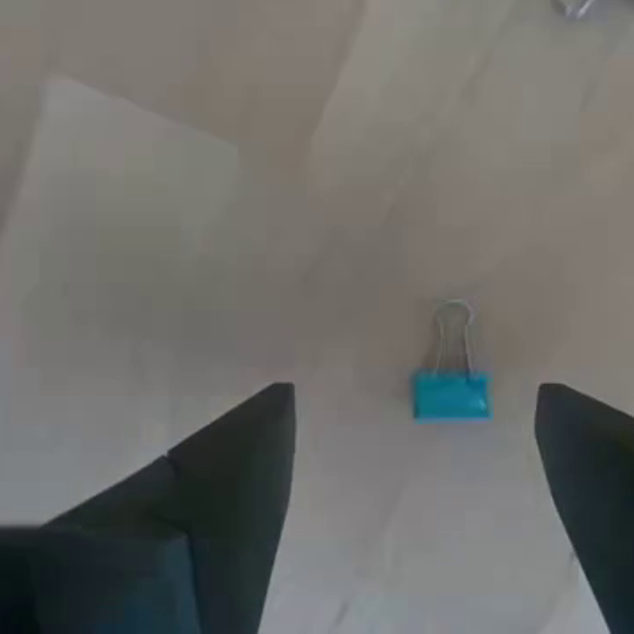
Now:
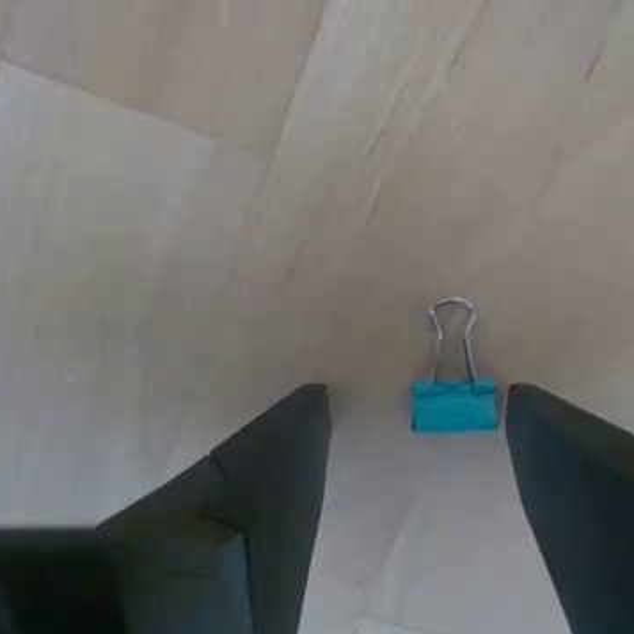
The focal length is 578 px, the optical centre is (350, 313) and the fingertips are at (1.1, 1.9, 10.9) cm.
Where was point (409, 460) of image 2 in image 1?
[409, 442]
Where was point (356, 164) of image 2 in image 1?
[368, 180]
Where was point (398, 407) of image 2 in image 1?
[400, 396]
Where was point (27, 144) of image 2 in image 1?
[75, 152]
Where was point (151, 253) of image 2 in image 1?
[182, 253]
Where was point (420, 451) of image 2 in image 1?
[420, 435]
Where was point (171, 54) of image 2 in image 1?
[207, 76]
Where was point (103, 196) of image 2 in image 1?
[141, 201]
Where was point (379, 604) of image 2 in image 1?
[372, 569]
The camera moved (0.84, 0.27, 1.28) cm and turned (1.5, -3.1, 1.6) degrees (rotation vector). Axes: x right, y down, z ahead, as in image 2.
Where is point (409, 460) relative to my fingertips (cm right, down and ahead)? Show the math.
Match in image 1: (409, 442)
Lens distortion: small
With the camera's turn undone = (409, 442) rotated by (-1.5, 3.1, -1.6) degrees = (445, 457)
Parallax in x = 445 − 409 = 36 px
Pixels from centre = 445 − 350 = 95 px
Depth = (focal length × move right − pixels from centre × move ahead) / parallax = (578 × 0.84 − 95 × 1.28) / 36 = (485.52 − 121.6) / 36 = 363.92 / 36 = 10.1 cm
Right of the camera = (x − centre x) × depth / focal length = (409 − 350) × 10.1 / 578 = 1.0 cm
Down from the camera = (y − centre y) × depth / focal length = (460 − 313) × 10.1 / 578 = 2.6 cm
From the fingertips = (right, down, depth) − fingertips = (1.0, 2.6, 10.1) − (1.1, 1.9, 10.9) = (-0.1, 0.7, -0.8) cm
Is that point where the fingertips would close? yes
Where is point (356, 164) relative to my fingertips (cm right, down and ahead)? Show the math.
Match in image 1: (368, 180)
Lens distortion: small
With the camera's turn undone = (368, 180) rotated by (-1.5, 3.1, -1.6) degrees = (396, 195)
Parallax in x = 396 − 356 = 40 px
Pixels from centre = 396 − 350 = 46 px
Depth = (focal length × move right − pixels from centre × move ahead) / parallax = (578 × 0.84 − 46 × 1.28) / 40 = (485.52 − 58.88) / 40 = 426.64 / 40 = 10.7 cm
Right of the camera = (x − centre x) × depth / focal length = (356 − 350) × 10.7 / 578 = 0.1 cm
Down from the camera = (y − centre y) × depth / focal length = (164 − 313) × 10.7 / 578 = -2.8 cm
From the fingertips = (right, down, depth) − fingertips = (0.1, -2.8, 10.7) − (1.1, 1.9, 10.9) = (-1.0, -4.7, -0.2) cm
Is that point where the fingertips would close? no
